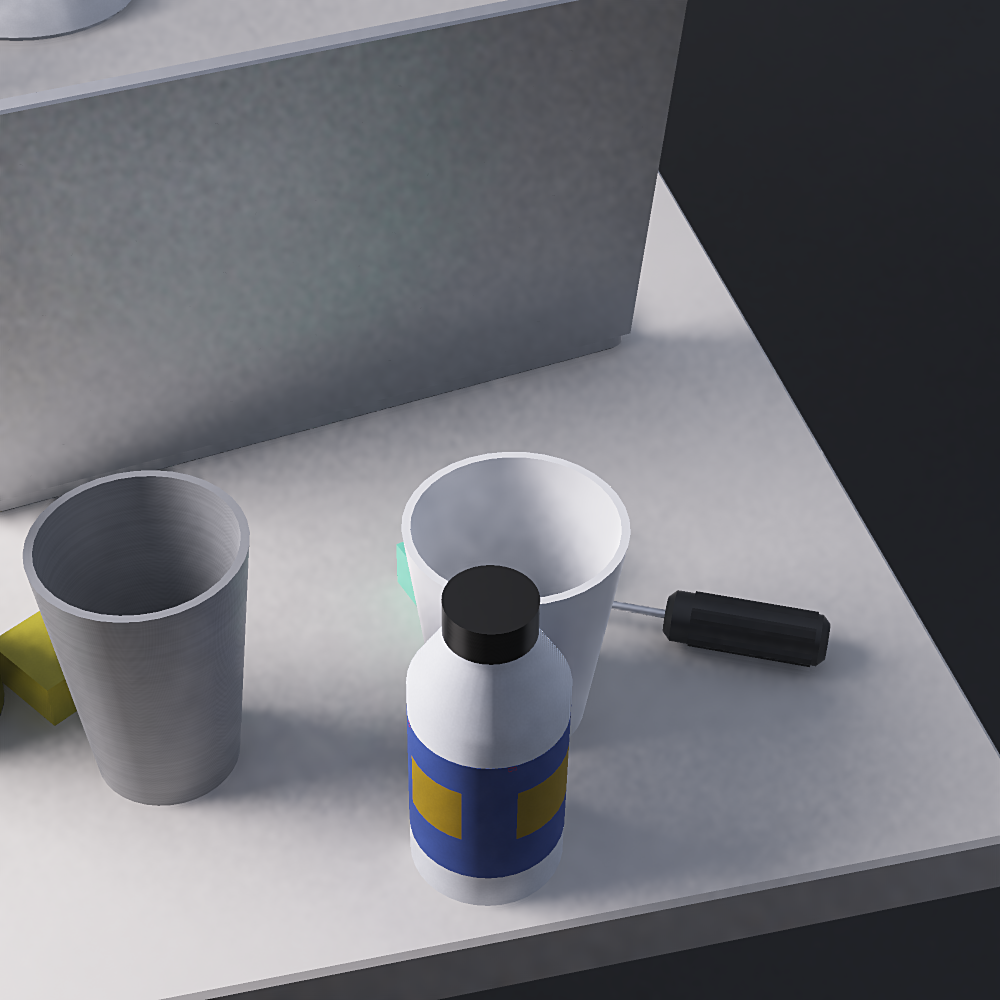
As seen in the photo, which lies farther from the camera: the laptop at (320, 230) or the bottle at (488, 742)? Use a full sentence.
Of the laptop at (320, 230) and the bottle at (488, 742), the more distant from the viewpoint is the laptop.

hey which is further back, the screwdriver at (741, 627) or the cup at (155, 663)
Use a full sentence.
Comparing the screwdriver at (741, 627) with the cup at (155, 663), the object at greater depth is the screwdriver.

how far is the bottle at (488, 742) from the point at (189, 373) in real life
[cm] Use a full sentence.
Between the point at (189, 373) and the bottle at (488, 742), the distance is 25.3 cm.

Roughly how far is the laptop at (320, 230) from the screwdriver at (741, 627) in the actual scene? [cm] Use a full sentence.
The direct distance between the laptop at (320, 230) and the screwdriver at (741, 627) works out to 22.3 cm.

